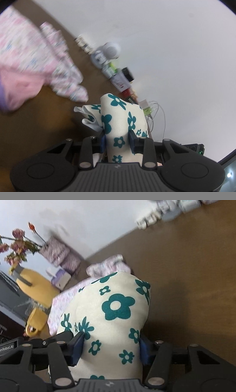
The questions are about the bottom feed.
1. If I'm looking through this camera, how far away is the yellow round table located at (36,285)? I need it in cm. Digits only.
73.8
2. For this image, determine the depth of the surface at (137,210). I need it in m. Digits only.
0.488
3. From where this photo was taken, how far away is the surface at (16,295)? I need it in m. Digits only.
2.487
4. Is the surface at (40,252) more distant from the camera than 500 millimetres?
yes
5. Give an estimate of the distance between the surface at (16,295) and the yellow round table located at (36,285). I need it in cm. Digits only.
225.7
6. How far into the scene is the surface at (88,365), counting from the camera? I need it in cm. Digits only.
12.1
